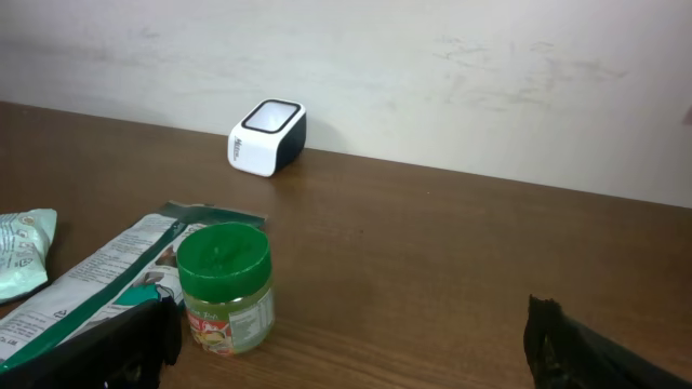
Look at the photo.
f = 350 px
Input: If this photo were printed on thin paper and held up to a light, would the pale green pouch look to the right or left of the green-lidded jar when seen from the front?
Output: Left.
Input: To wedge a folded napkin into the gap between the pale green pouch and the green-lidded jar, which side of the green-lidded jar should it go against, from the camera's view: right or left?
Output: Left.
